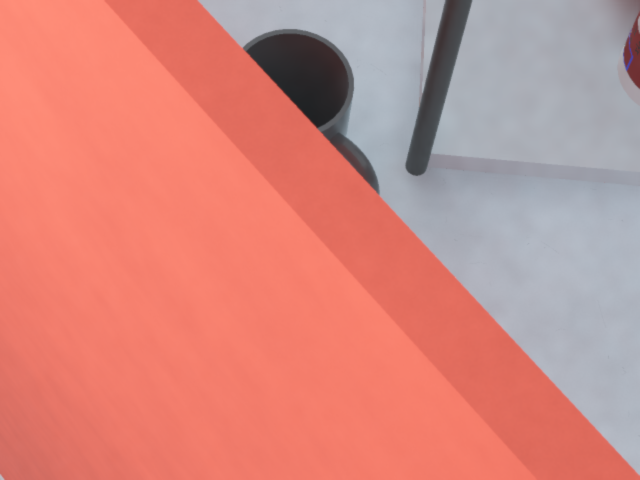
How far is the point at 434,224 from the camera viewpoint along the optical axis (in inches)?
36.61

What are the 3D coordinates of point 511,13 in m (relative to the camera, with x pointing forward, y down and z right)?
(0.977, -0.145, 0.123)

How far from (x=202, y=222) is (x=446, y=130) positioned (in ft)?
1.616

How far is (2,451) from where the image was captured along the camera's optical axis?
1.561m

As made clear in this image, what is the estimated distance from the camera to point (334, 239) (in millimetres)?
385

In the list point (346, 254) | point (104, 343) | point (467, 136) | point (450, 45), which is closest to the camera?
point (346, 254)

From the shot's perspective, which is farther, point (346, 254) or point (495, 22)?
point (495, 22)

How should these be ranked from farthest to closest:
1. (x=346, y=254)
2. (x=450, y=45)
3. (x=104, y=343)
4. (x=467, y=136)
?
1. (x=467, y=136)
2. (x=450, y=45)
3. (x=104, y=343)
4. (x=346, y=254)

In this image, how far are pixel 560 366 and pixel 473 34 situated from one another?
8.74 inches

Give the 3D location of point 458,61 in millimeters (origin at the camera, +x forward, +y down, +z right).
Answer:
(959, -112, 87)

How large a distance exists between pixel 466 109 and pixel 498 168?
4.2cm

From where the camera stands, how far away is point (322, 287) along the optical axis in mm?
406

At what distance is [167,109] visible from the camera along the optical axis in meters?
0.423

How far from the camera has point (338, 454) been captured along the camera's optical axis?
49.5 cm

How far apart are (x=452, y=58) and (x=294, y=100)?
0.451 ft

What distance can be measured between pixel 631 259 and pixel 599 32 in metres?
0.152

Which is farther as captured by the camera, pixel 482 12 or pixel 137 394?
pixel 482 12

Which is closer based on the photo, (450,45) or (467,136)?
(450,45)

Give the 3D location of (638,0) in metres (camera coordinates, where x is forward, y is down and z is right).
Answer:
(0.987, -0.155, 0.207)

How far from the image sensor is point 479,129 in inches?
36.97

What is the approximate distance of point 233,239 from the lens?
17.57 inches

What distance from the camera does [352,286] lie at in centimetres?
38.6

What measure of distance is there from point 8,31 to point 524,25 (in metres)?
0.520
